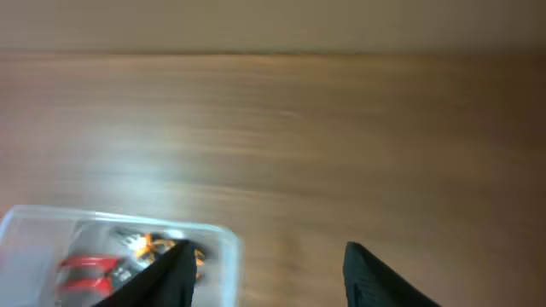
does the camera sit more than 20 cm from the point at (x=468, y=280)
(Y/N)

Y

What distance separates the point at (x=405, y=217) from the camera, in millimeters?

380 mm

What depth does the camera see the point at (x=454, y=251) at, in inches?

14.2 in

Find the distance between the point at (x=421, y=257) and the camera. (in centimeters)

36.5 cm

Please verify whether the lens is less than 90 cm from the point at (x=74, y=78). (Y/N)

Y

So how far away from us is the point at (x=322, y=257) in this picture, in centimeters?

38.1 cm

